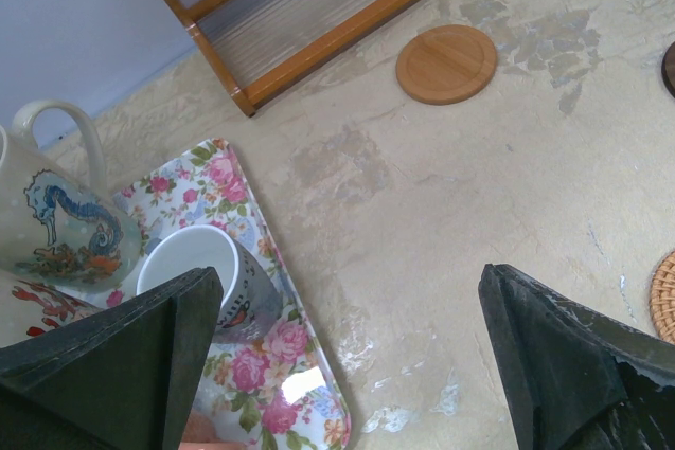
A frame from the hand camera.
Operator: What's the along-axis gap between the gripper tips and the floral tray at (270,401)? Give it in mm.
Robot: 27 mm.
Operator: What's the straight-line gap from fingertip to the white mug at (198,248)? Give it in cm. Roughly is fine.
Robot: 18 cm.
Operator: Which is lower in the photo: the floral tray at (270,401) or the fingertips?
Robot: The floral tray at (270,401).
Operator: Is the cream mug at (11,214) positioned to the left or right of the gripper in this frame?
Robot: Left.
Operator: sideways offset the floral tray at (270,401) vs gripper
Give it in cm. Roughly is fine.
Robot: 6 cm left.
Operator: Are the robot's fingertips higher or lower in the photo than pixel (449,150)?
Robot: Lower.
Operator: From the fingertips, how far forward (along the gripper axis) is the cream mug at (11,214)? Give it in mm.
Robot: 108 mm.
